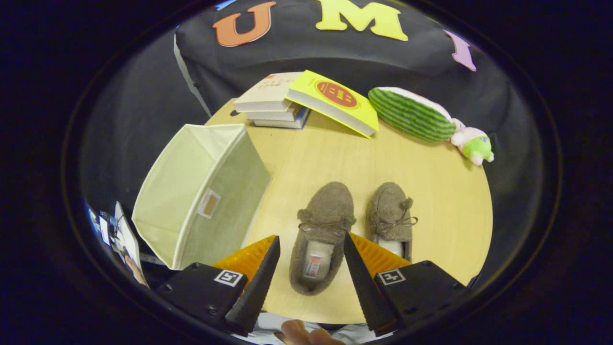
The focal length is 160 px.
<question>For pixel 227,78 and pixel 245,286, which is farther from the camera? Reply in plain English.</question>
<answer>Pixel 227,78 is the farther one.</answer>
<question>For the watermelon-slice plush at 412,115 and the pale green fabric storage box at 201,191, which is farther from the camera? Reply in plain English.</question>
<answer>The watermelon-slice plush is the farther one.</answer>
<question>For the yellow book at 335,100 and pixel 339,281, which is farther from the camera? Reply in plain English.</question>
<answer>The yellow book at 335,100 is the farther one.</answer>
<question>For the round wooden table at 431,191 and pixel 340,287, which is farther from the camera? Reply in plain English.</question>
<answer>The round wooden table at 431,191 is the farther one.</answer>
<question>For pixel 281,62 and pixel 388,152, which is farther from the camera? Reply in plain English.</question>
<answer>Pixel 281,62 is the farther one.</answer>
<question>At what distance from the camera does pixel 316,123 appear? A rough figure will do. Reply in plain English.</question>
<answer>Approximately 18 inches.</answer>
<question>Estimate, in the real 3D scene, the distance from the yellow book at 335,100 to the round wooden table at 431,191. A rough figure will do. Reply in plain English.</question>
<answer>Roughly 14 inches.</answer>
